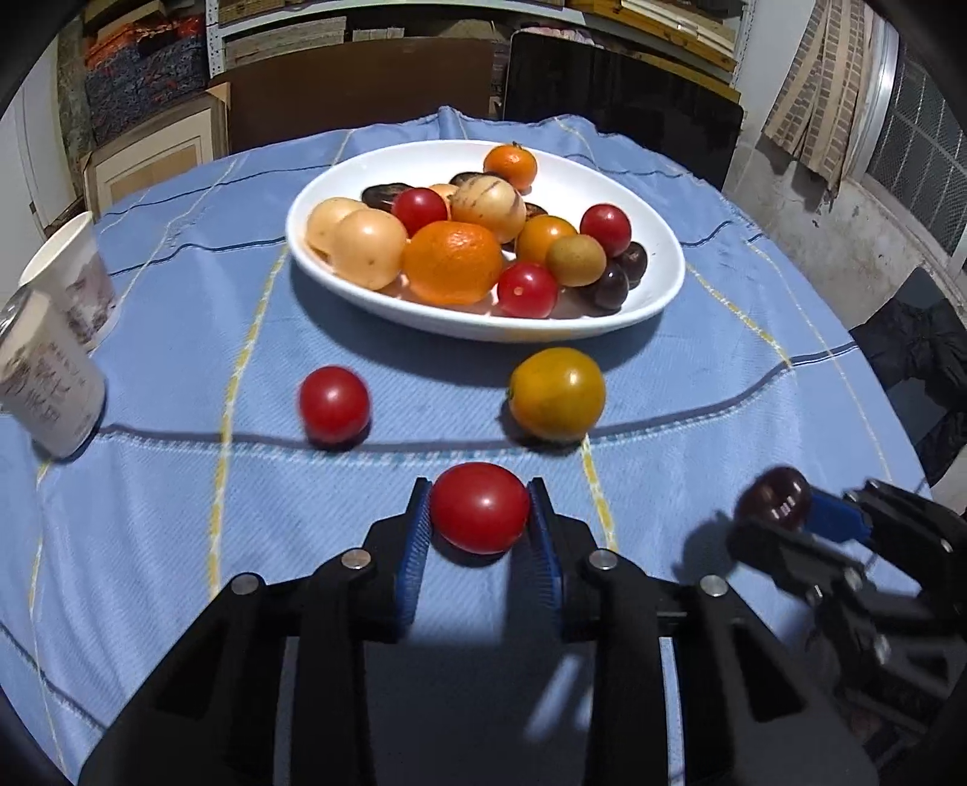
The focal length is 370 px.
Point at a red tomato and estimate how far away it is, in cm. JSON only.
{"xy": [478, 503], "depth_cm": 10.5}
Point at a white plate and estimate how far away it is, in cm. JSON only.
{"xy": [565, 189], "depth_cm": 27.8}
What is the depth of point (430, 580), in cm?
11.8
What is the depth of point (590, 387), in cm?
13.4
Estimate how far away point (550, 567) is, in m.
0.079
